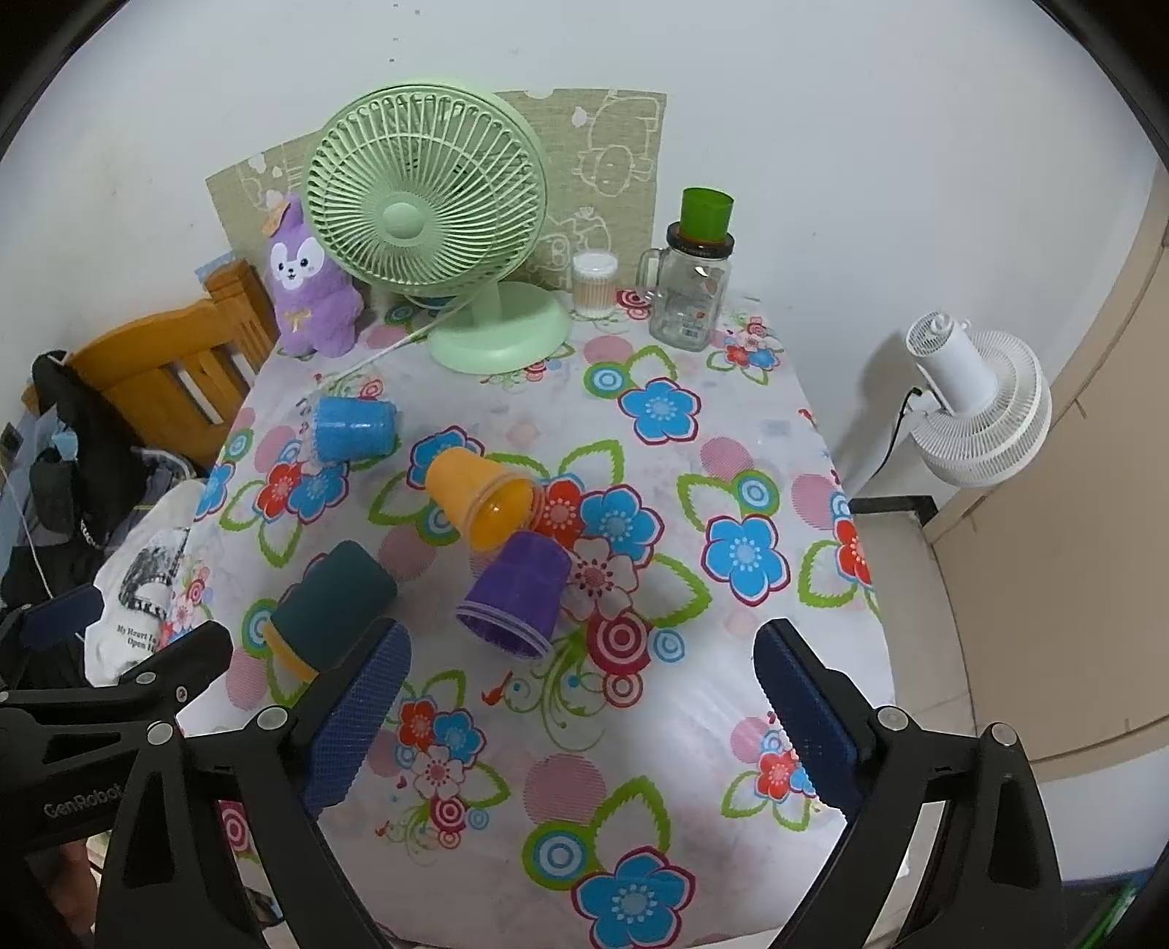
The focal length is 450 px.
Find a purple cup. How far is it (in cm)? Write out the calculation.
Pixel: (518, 592)
Edges: (482, 571), (559, 611)
Apparent size = sqrt((559 - 482)**2 + (611 - 571)**2) = 87 px
Actual size ~ 5.9 cm
Depth = focal length * actual size / apparent size = 450 * 5.9 / 87 = 30.5 cm
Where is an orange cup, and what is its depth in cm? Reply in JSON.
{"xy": [479, 497], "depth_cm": 31.2}
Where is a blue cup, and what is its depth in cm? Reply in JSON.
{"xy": [353, 429], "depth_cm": 38.1}
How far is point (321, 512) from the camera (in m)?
0.390
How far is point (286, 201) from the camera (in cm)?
38.3
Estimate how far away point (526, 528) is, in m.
0.377
